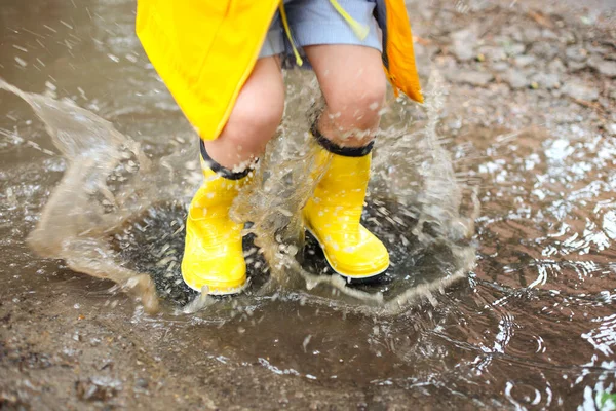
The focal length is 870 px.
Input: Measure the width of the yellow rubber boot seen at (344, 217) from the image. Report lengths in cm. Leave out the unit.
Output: 7.9
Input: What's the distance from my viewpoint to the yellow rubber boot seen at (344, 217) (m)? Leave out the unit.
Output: 1.225
